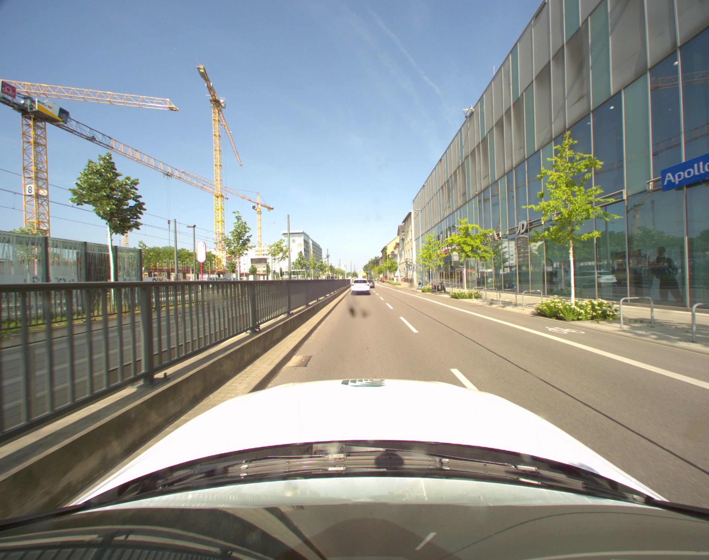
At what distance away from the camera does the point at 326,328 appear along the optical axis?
8.16 meters

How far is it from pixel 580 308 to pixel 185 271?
254 feet

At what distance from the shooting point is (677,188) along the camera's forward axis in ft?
31.3

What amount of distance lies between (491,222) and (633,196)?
11848 mm

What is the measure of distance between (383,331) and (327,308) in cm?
514

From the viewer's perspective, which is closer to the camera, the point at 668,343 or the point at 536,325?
the point at 668,343

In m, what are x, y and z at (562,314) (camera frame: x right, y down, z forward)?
(6.94, 1.20, 9.07)

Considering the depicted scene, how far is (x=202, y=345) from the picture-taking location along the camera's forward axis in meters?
3.42

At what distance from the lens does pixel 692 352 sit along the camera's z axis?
5.15m

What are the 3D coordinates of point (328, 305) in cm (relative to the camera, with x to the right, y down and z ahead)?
(-159, 138, 1357)

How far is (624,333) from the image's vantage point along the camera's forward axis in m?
6.78

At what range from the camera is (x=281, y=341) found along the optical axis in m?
5.91

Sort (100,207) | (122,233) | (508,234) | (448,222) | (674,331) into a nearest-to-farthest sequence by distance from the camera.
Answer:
(674,331) → (100,207) → (122,233) → (508,234) → (448,222)

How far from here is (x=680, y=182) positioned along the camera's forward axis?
907cm

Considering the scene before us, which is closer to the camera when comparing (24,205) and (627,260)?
(627,260)

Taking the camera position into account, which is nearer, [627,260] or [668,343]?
[668,343]

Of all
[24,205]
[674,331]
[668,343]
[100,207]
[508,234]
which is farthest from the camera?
[24,205]

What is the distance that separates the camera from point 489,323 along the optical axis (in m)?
8.55

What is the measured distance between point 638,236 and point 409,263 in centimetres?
3727

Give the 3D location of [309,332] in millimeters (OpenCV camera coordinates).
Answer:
(-1341, 1430, 7076)

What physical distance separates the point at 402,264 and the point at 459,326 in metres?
66.0

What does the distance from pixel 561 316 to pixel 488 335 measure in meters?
4.40

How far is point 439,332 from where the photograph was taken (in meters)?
7.30
